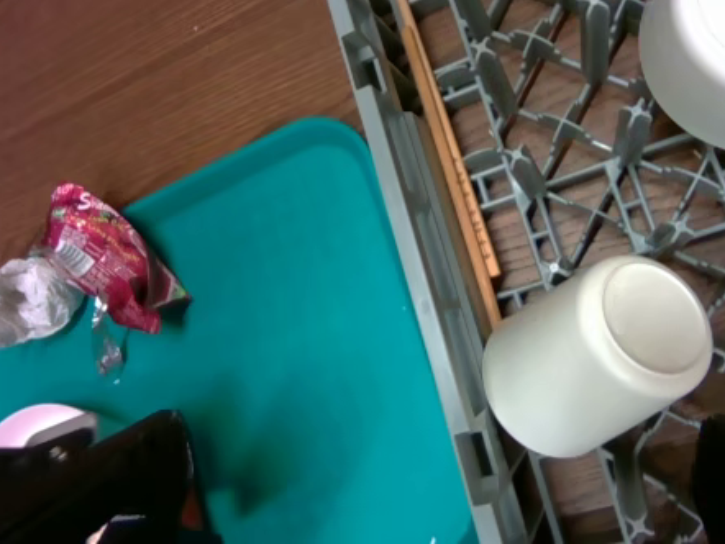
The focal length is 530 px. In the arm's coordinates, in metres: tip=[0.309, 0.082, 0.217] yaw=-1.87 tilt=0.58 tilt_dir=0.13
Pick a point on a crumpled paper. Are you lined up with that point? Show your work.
Crumpled paper: pixel (0, 302)
Spot straight below the gripper: (521, 360)
Gap right in the image ≈ -0.382 m
Gap up in the image ≈ 0.018 m
Image right, in the arm's axes = (cos(yaw), sin(yaw)) = (cos(-1.87), sin(-1.87)) = (-0.295, -0.956)
Image up, in the arm's axes = (-sin(yaw), cos(yaw)) = (0.956, -0.295)
Move = gap right × image right + gap up × image up = -0.382 × (-0.295, -0.956) + 0.018 × (0.956, -0.295) = (0.130, 0.360) m
Target = tip + move = (0.309, 0.082) + (0.130, 0.360) = (0.439, 0.442) m
Distance to move = √(0.130² + 0.360²) = 0.383 m
Lined up (within 0.02 m)? 0.383 ≥ 0.02, so no
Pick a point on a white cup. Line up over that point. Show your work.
White cup: pixel (592, 356)
Spot straight below the gripper: (521, 360)
Gap right in the image ≈ 0.028 m
Gap up in the image ≈ 0.005 m
Image right, in the arm's axes = (cos(yaw), sin(yaw)) = (cos(-1.87), sin(-1.87)) = (-0.295, -0.956)
Image up, in the arm's axes = (-sin(yaw), cos(yaw)) = (0.956, -0.295)
Move = gap right × image right + gap up × image up = 0.028 × (-0.295, -0.956) + 0.005 × (0.956, -0.295) = (-0.003, -0.028) m
Target = tip + move = (0.309, 0.082) + (-0.003, -0.028) = (0.306, 0.054) m
Distance to move = √((-0.003)² + (-0.028)²) = 0.028 m
Lined up already (within 0.02 m)? 0.028 ≥ 0.02, so no
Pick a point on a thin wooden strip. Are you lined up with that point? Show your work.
Thin wooden strip: pixel (445, 149)
Spot straight below the gripper: (521, 360)
Gap right in the image ≈ -0.053 m
Gap up in the image ≈ 0.111 m
Image right, in the arm's axes = (cos(yaw), sin(yaw)) = (cos(-1.87), sin(-1.87)) = (-0.295, -0.956)
Image up, in the arm's axes = (-sin(yaw), cos(yaw)) = (0.956, -0.295)
Move = gap right × image right + gap up × image up = -0.053 × (-0.295, -0.956) + 0.111 × (0.956, -0.295) = (0.122, 0.018) m
Target = tip + move = (0.309, 0.082) + (0.122, 0.018) = (0.431, 0.100) m
Distance to move = √(0.122² + 0.018²) = 0.123 m
Lined up (within 0.02 m)? 0.123 ≥ 0.02, so no
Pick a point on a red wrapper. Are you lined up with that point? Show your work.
Red wrapper: pixel (100, 258)
Spot straight below the gripper: (521, 360)
Gap right in the image ≈ -0.309 m
Gap up in the image ≈ 0.050 m
Image right, in the arm's axes = (cos(yaw), sin(yaw)) = (cos(-1.87), sin(-1.87)) = (-0.295, -0.956)
Image up, in the arm's axes = (-sin(yaw), cos(yaw)) = (0.956, -0.295)
Move = gap right × image right + gap up × image up = -0.309 × (-0.295, -0.956) + 0.050 × (0.956, -0.295) = (0.139, 0.281) m
Target = tip + move = (0.309, 0.082) + (0.139, 0.281) = (0.448, 0.363) m
Distance to move = √(0.139² + 0.281²) = 0.313 m
Lined up (within 0.02 m)? 0.313 ≥ 0.02, so no
